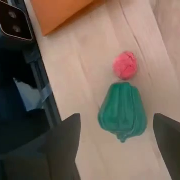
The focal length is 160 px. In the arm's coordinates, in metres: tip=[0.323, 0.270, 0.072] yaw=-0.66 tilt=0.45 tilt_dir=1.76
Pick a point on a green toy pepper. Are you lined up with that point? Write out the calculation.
Green toy pepper: at (123, 113)
Spot straight below the gripper: (132, 108)
Offset right in the image ≈ -0.008 m
Offset up in the image ≈ -0.005 m
Image right, in the arm's axes = (cos(yaw), sin(yaw)) = (cos(-0.66), sin(-0.66)) = (0.790, -0.613)
Image up, in the arm's axes = (-sin(yaw), cos(yaw)) = (0.613, 0.790)
Move = offset right × image right + offset up × image up = -0.008 × (0.790, -0.613) + (-0.005) × (0.613, 0.790) = (-0.009, 0.001) m
New position = tip + move = (0.323, 0.270) + (-0.009, 0.001) = (0.314, 0.271) m
Length of the move = √((-0.009)² + 0.001²) = 0.009 m
Lined up (within 0.02 m)? 0.009 < 0.02, so yes
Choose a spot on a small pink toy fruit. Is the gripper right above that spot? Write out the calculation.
Small pink toy fruit: at (125, 65)
Spot straight below the gripper: (132, 108)
Offset right in the image ≈ -0.012 m
Offset up in the image ≈ 0.041 m
Image right, in the arm's axes = (cos(yaw), sin(yaw)) = (cos(-0.66), sin(-0.66)) = (0.790, -0.613)
Image up, in the arm's axes = (-sin(yaw), cos(yaw)) = (0.613, 0.790)
Move = offset right × image right + offset up × image up = -0.012 × (0.790, -0.613) + 0.041 × (0.613, 0.790) = (0.016, 0.040) m
New position = tip + move = (0.323, 0.270) + (0.016, 0.040) = (0.339, 0.310) m
Length of the move = √(0.016² + 0.040²) = 0.043 m
Lined up (within 0.02 m)? 0.043 ≥ 0.02, so no
